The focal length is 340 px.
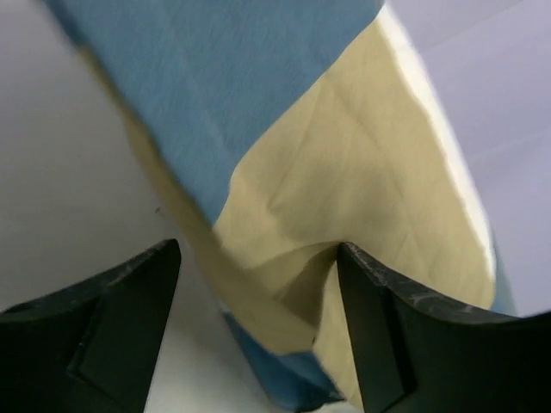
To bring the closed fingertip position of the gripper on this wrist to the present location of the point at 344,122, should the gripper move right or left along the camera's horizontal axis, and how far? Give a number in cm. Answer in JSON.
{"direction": "right", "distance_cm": 3.4}

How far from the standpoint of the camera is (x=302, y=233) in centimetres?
12.5

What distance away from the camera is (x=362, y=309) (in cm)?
11.0

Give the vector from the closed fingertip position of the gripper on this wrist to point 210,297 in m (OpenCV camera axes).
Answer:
(-0.033, 0.040, 0.071)

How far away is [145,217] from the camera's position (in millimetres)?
199

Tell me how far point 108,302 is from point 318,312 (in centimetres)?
8.2

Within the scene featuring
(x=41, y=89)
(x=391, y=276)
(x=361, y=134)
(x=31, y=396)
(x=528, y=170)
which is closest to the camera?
(x=31, y=396)

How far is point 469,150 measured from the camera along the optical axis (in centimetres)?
69.8

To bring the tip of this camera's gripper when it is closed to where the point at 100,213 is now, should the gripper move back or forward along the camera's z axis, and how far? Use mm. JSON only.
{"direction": "forward", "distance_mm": 25}

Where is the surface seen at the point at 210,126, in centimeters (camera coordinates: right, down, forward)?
(-1.8, -2.5, 10.1)

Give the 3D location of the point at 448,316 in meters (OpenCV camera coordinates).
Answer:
(0.036, 0.021, 0.067)

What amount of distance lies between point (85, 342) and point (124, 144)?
153 mm

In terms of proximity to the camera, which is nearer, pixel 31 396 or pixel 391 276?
pixel 31 396

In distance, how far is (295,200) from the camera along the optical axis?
121 mm

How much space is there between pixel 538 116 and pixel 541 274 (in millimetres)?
318

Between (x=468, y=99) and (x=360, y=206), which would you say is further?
(x=468, y=99)

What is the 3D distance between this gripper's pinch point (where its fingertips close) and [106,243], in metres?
0.081

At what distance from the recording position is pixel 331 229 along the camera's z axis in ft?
0.431

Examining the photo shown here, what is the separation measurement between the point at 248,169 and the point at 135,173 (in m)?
0.121

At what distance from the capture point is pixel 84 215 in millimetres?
167

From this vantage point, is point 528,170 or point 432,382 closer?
point 432,382

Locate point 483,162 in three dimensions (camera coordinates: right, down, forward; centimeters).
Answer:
(44.3, -9.8, 69.2)

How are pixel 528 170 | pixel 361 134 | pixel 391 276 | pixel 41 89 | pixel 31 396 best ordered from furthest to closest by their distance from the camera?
1. pixel 528 170
2. pixel 41 89
3. pixel 361 134
4. pixel 391 276
5. pixel 31 396

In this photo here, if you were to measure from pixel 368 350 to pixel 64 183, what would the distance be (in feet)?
0.504

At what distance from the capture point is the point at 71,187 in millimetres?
165

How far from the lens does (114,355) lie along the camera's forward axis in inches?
3.61

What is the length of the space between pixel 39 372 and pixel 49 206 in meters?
0.111
